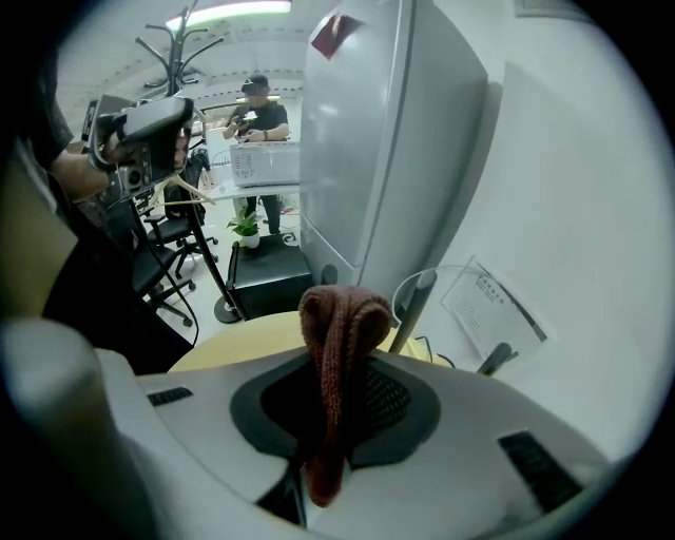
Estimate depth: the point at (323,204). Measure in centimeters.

54.7 centimeters

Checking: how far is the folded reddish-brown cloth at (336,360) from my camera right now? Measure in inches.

3.1 inches

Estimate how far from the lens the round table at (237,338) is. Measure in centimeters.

24.8 centimeters

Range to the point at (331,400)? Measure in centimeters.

7.4 centimeters

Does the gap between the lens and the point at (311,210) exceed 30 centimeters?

yes

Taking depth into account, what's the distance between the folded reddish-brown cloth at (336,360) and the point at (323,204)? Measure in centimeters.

54.7 centimeters

